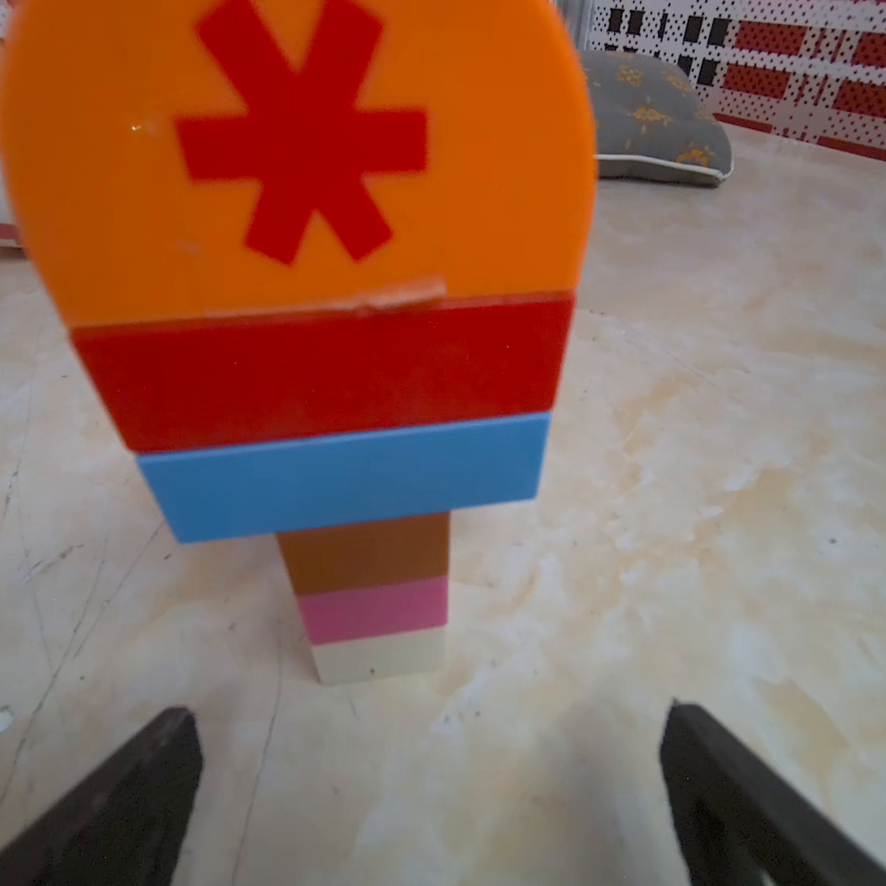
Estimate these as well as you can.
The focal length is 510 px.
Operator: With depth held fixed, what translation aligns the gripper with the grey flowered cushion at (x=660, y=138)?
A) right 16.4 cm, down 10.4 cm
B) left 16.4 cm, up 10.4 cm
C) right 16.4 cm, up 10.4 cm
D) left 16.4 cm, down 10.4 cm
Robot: C
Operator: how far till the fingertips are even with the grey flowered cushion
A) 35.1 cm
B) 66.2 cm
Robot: A
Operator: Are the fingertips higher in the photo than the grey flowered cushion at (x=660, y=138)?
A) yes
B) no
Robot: B
